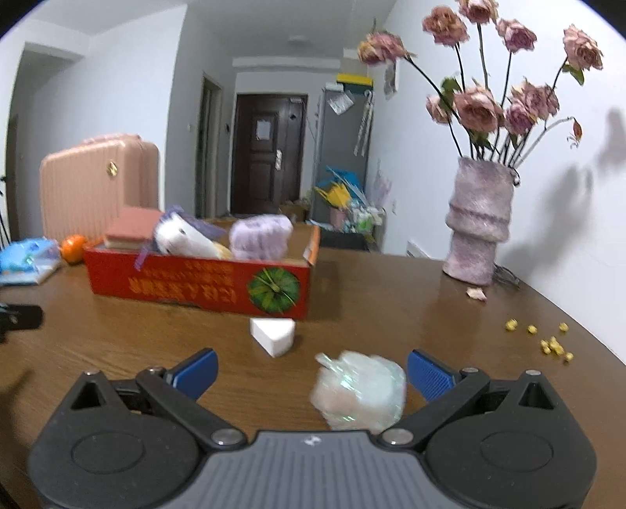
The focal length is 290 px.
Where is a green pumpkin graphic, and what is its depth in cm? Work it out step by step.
Location: (272, 289)
Edge pixels: (257, 273), (291, 307)
Apparent size = √((291 - 257)² + (307 - 273)²) = 48 px
Actual size ≈ 5.5 cm
Distance = focal length × actual size / apparent size = 290 × 5.5 / 48 = 33.2 cm
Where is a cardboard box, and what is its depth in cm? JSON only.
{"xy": [250, 287], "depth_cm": 32.2}
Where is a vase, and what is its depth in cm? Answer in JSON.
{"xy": [479, 216], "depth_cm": 45.7}
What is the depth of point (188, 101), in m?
2.516
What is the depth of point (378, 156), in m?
2.317
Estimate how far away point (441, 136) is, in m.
1.077
